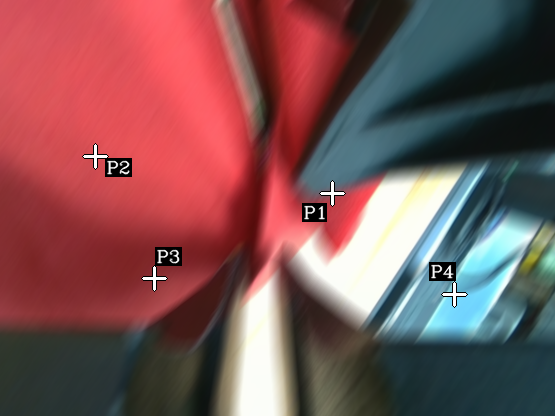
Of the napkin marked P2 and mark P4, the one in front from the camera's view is the napkin marked P2.
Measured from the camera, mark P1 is 0.139 m away.
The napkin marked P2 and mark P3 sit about 0.047 m from each other.
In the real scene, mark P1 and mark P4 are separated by 0.419 m, point to point.
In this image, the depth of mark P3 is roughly 0.126 m.
